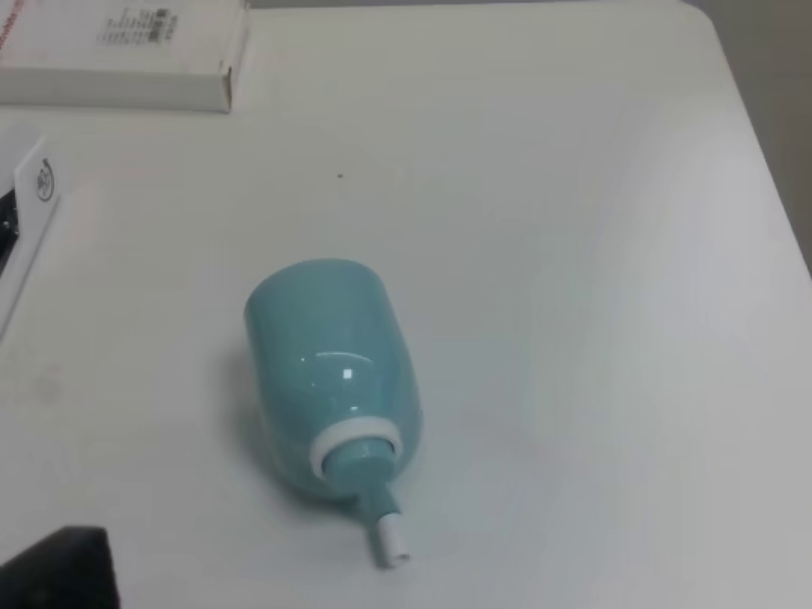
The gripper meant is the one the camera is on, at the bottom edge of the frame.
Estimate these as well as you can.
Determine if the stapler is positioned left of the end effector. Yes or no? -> yes
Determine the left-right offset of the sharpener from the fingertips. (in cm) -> left by 6.1 cm
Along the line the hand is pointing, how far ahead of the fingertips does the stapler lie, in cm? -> approximately 36.2 cm
